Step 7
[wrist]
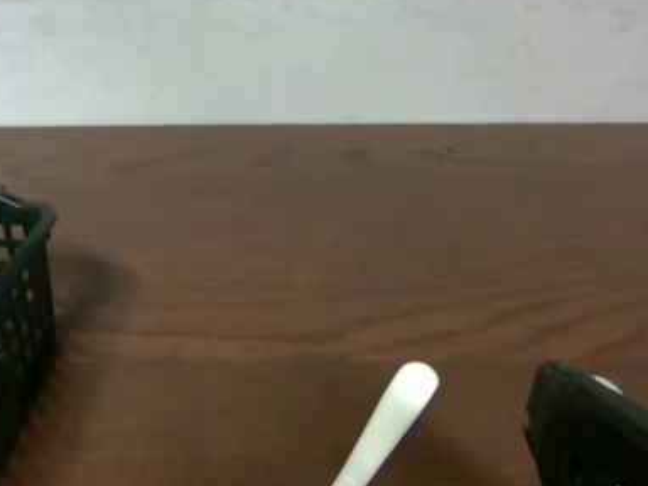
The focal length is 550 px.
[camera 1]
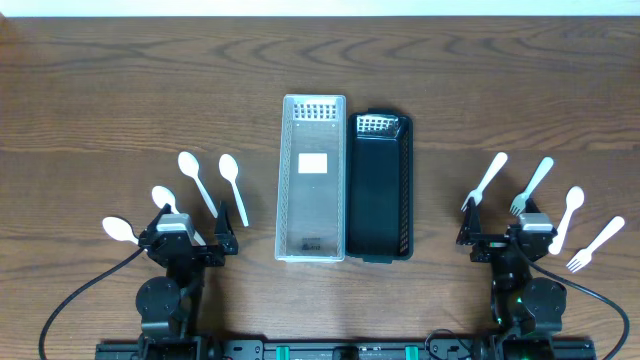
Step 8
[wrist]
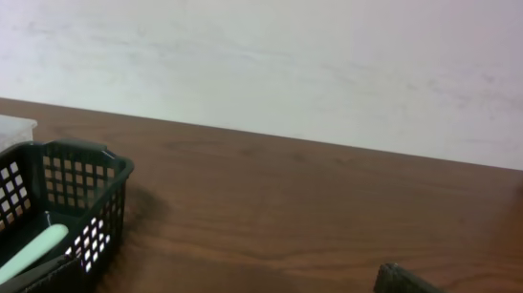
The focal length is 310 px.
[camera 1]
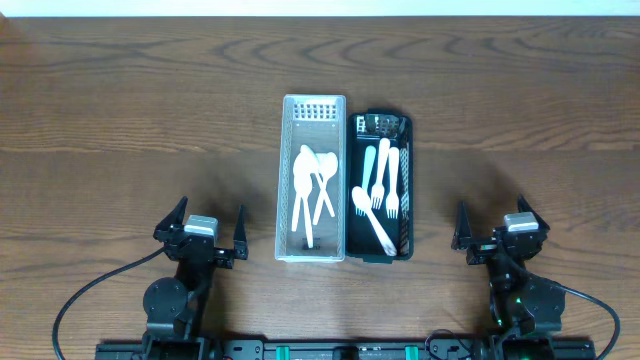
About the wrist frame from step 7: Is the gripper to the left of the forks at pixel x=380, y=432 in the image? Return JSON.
{"estimate": true}
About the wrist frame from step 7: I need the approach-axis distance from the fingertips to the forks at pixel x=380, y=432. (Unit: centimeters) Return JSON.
{"estimate_cm": 13.3}
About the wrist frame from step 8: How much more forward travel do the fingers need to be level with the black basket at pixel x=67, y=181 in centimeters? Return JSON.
{"estimate_cm": 22.4}
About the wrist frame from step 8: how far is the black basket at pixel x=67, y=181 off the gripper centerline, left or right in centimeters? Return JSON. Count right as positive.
{"right_cm": -17.3}
